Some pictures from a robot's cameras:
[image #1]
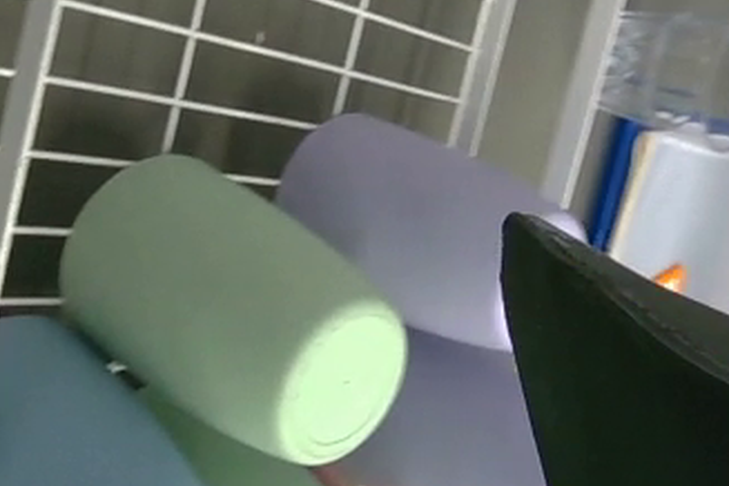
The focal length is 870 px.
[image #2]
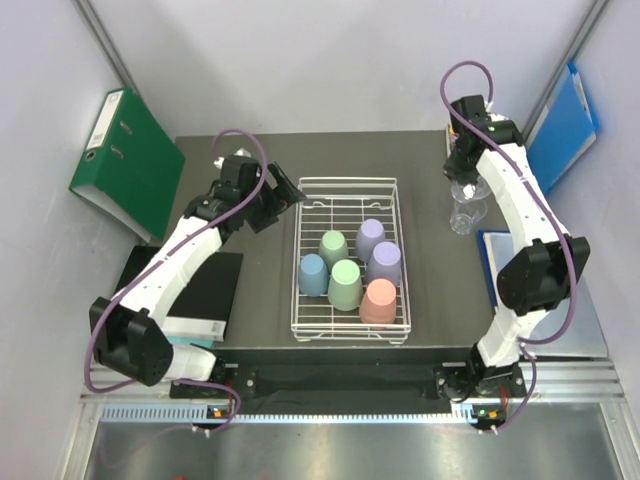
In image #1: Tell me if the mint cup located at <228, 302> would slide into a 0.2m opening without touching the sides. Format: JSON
{"estimate": true}
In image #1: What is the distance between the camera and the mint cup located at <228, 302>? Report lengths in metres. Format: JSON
{"estimate_m": 0.254}
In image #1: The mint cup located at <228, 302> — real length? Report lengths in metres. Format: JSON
{"estimate_m": 0.121}
